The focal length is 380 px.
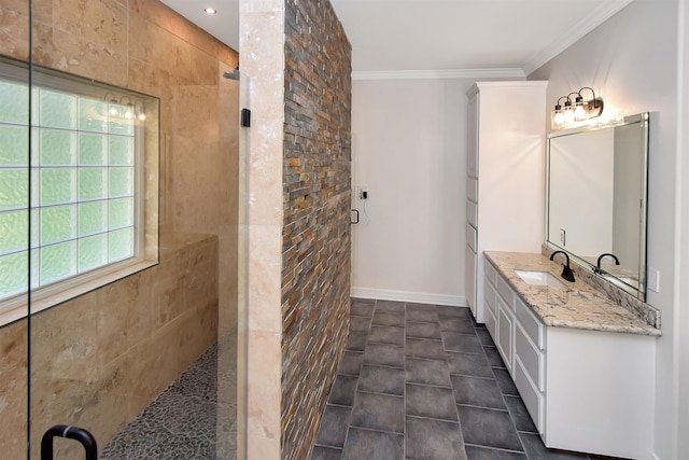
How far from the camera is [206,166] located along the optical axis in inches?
61.2

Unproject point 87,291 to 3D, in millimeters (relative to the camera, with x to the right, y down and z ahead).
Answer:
(-953, 228, 1411)

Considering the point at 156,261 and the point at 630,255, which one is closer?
the point at 156,261

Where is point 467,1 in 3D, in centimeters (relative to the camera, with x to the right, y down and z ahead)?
(84, -155, 259)

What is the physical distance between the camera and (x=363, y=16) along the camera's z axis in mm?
2857

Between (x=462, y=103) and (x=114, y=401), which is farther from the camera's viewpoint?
(x=462, y=103)

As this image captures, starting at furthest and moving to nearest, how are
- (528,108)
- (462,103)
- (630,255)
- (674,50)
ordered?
(462,103), (528,108), (630,255), (674,50)

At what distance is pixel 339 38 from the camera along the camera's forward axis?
273cm

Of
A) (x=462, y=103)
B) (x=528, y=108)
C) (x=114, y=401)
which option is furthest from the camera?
(x=462, y=103)

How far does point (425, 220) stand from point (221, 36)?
2842 millimetres

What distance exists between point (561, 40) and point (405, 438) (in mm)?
3330

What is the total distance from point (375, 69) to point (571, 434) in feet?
12.4

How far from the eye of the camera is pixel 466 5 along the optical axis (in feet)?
8.70

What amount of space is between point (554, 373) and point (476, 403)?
68cm

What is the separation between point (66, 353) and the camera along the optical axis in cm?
125

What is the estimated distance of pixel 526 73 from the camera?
13.5 feet

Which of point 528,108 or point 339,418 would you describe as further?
point 528,108

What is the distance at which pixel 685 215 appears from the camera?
1835mm

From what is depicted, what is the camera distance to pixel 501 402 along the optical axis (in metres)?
2.62

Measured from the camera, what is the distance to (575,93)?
301 cm

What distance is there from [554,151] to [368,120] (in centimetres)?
206

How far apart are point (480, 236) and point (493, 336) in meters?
0.96

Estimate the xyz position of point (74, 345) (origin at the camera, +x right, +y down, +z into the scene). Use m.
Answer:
(-0.92, 0.39, 1.30)
